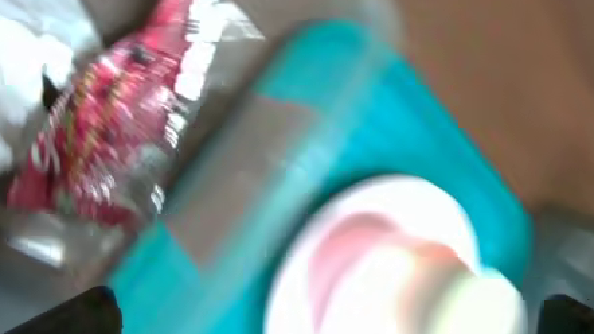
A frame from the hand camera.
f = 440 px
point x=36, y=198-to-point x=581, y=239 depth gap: 17.7 cm
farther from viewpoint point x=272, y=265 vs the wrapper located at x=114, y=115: Point x=272, y=265
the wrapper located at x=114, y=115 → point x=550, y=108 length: 40.0 cm
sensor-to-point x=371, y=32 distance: 29.4 cm
